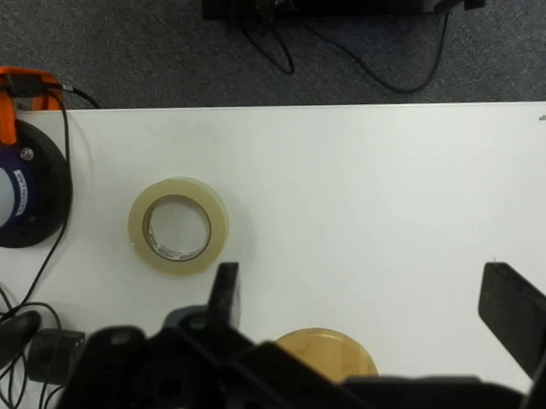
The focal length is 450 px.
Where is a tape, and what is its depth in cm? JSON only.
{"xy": [173, 262], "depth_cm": 52.7}
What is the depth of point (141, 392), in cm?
10.6
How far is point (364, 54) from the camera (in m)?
1.177
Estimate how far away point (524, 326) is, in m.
0.131
